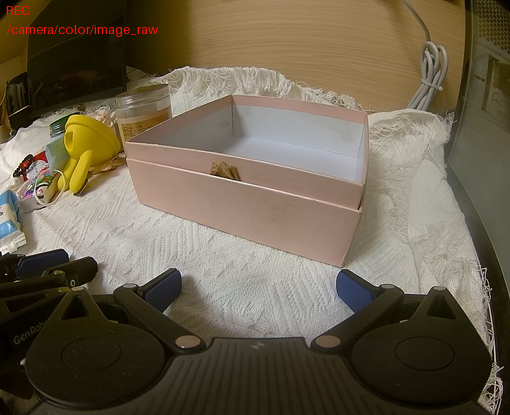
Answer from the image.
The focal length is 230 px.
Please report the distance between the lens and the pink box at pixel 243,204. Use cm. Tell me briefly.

Around 16.2 centimetres.

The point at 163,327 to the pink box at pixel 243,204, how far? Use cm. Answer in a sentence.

It's about 11.1 centimetres.

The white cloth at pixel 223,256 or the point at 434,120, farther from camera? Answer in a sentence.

The more distant is the point at 434,120.

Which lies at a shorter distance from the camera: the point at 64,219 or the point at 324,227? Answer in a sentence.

The closer one is the point at 324,227.

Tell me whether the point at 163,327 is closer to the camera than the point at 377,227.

Yes

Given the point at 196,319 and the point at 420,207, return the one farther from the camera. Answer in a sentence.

The point at 420,207 is further.

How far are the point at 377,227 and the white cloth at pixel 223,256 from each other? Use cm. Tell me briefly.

Around 13.3 centimetres.

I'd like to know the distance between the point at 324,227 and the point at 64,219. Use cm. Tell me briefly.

Roughly 26.3 centimetres.

